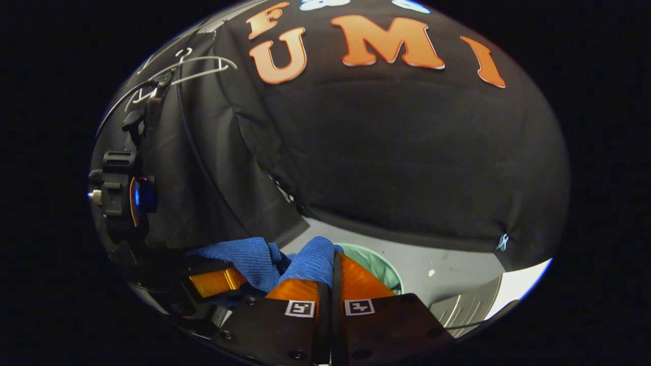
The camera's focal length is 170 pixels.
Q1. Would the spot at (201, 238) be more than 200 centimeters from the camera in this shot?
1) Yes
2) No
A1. 2) No

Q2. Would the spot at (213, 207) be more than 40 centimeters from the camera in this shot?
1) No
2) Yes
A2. 2) Yes

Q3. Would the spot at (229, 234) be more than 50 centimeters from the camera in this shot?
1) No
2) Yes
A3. 2) Yes

